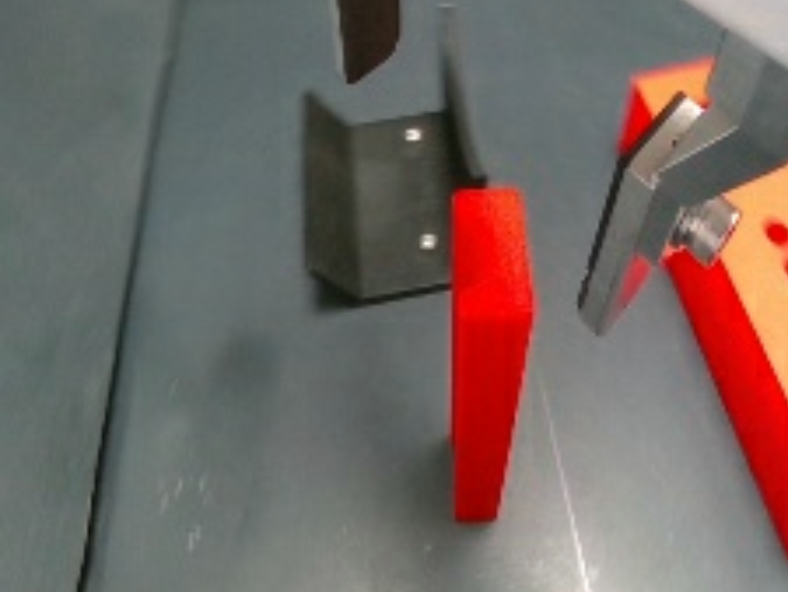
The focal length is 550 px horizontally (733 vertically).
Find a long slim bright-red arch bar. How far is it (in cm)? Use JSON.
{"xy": [492, 310], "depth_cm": 16.8}
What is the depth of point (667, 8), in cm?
48.3
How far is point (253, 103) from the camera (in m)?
0.43
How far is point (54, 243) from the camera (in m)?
0.32
